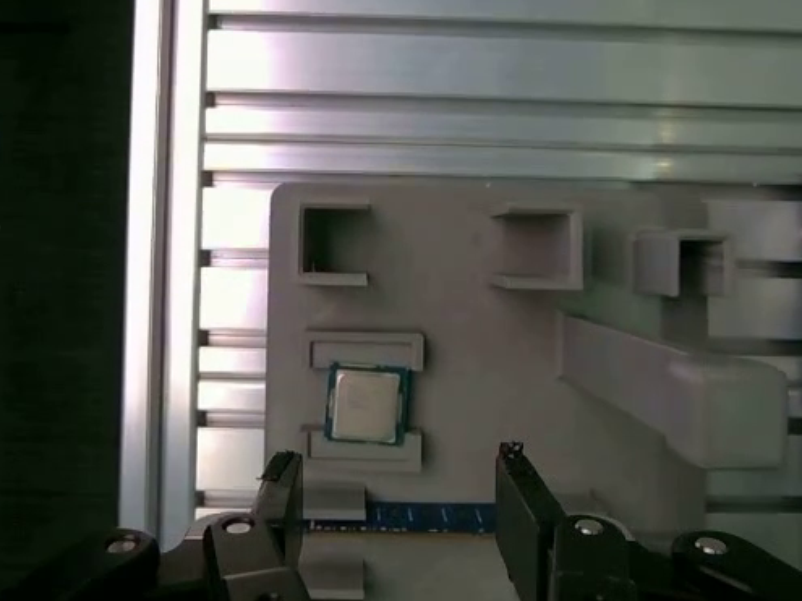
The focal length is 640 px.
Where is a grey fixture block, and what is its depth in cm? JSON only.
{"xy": [375, 349], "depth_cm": 30.4}
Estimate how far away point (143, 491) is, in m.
0.32
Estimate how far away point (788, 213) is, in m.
0.33
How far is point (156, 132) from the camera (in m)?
0.32
